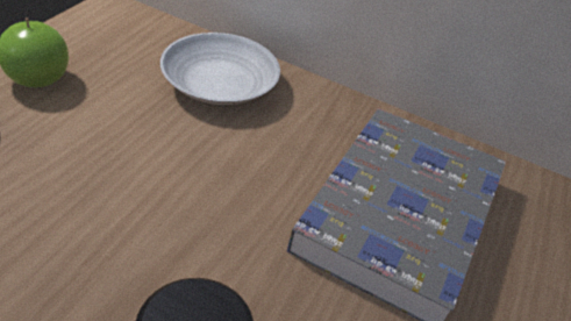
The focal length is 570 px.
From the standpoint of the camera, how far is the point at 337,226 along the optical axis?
0.496 meters

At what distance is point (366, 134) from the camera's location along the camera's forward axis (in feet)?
1.951

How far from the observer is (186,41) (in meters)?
0.688

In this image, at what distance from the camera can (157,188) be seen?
538 millimetres

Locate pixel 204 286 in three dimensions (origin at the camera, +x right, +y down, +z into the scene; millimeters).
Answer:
(-47, 73, 325)

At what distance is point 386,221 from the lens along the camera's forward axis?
50.8cm

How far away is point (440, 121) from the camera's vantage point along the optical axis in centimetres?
67.5

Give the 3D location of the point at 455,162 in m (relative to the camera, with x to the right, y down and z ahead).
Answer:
(0.173, 0.002, 0.582)

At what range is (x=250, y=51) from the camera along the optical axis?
70.2cm

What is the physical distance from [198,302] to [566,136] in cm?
47.2

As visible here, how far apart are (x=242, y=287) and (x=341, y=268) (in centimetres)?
8.6

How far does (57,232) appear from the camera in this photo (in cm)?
48.5
